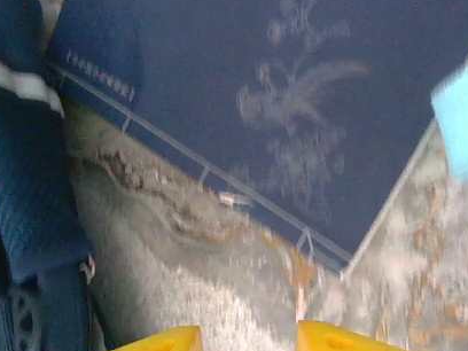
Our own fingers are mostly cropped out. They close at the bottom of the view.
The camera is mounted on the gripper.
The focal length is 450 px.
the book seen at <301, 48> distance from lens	16.2 centimetres
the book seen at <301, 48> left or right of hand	Right
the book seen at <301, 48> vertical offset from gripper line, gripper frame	4.4 centimetres up
